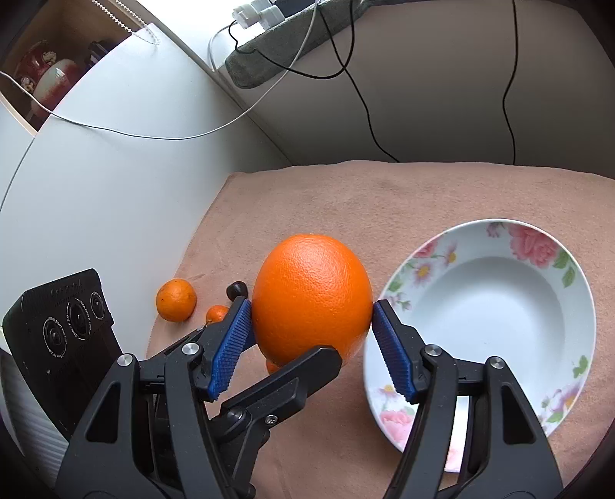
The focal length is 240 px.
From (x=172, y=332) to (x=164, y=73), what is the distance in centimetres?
47.3

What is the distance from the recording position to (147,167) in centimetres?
32.4

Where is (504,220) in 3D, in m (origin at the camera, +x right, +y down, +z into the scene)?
(0.142, -0.016, 0.129)

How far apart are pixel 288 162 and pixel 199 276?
14.59 inches

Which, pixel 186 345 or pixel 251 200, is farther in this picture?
pixel 251 200

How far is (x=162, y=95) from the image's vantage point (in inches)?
12.20

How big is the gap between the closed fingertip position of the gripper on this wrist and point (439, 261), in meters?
0.102

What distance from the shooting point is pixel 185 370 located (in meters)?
0.061

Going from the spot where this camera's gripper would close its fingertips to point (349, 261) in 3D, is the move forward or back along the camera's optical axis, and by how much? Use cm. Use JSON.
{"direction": "back", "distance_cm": 1.8}

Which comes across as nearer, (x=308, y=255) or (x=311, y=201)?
(x=308, y=255)

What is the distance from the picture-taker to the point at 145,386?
0.188 ft

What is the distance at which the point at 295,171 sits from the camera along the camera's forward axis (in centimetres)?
34.5

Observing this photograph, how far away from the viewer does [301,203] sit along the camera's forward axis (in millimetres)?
304

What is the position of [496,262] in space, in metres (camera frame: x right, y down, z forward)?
(0.139, 0.015, 0.135)

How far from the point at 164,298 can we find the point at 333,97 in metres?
0.416

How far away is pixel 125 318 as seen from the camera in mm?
309

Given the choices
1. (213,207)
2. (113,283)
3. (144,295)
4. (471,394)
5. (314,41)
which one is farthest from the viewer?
(213,207)

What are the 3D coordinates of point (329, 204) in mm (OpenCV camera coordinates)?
(24, -44, 272)

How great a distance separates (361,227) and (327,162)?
1.075 ft

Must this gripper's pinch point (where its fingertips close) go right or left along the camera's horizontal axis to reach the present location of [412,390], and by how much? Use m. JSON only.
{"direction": "right", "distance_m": 0.032}

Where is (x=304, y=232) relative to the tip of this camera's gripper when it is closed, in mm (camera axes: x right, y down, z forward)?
(-7, -48, 146)

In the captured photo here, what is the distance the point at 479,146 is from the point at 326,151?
1.029 ft

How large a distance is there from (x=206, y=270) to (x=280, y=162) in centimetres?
34.0

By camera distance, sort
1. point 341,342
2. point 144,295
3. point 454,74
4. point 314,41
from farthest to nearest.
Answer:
point 144,295 → point 314,41 → point 454,74 → point 341,342

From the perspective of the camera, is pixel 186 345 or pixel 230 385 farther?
pixel 230 385

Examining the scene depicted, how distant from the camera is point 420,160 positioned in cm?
38.2

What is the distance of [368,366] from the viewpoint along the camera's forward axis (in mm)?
142
